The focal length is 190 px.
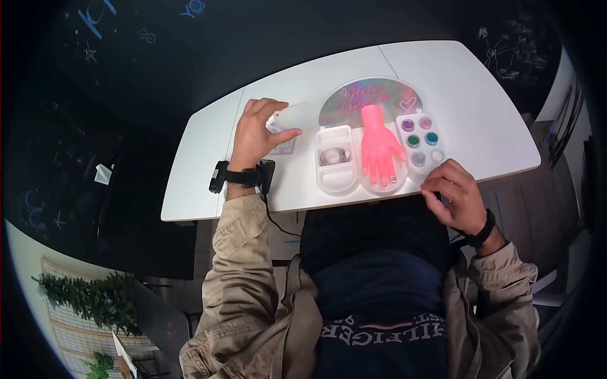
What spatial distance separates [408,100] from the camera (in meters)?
0.339

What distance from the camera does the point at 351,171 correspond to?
410 millimetres

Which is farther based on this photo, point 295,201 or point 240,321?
point 295,201

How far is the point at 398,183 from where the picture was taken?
36.7 cm

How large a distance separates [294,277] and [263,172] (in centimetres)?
25.1

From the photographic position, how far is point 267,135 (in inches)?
14.15

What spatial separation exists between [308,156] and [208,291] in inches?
15.59

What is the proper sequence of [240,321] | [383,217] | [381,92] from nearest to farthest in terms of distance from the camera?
[240,321]
[381,92]
[383,217]

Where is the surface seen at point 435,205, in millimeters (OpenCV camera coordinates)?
(220, 33, 260)

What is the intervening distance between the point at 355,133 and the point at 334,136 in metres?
0.050

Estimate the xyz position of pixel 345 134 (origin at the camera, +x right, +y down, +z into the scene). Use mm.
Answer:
(102, -115, 425)

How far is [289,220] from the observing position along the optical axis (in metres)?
1.283

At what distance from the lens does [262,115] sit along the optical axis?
13.20 inches

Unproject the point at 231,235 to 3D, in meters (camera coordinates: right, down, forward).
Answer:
(-0.126, 0.093, 0.334)

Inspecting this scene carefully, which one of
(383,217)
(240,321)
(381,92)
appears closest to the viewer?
(240,321)

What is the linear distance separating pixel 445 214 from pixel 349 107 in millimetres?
281

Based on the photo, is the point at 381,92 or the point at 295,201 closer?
the point at 381,92

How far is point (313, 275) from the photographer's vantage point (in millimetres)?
408

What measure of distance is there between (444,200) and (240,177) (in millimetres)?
363

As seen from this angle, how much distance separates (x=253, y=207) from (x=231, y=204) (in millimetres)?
43

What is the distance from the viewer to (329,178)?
428 millimetres

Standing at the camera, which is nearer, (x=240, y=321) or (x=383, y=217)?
(x=240, y=321)

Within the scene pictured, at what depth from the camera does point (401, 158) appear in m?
0.336
